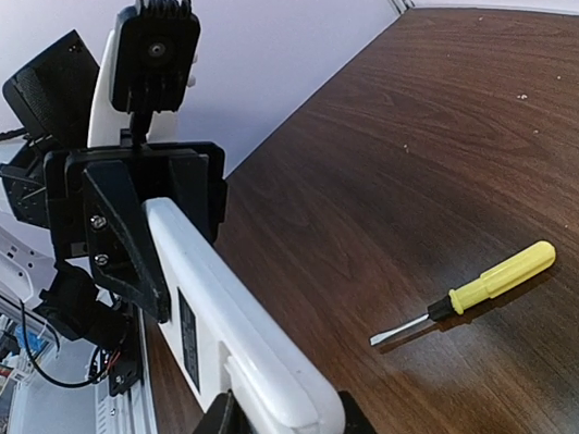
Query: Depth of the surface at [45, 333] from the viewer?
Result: approx. 25.8 inches
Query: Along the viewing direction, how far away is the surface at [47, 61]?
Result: approx. 7.0 inches
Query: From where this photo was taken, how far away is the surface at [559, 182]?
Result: approx. 9.4 inches
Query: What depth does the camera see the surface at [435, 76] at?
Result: approx. 16.8 inches
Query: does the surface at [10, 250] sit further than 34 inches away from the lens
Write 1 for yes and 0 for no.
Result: 0
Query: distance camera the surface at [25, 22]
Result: approx. 16.6 inches
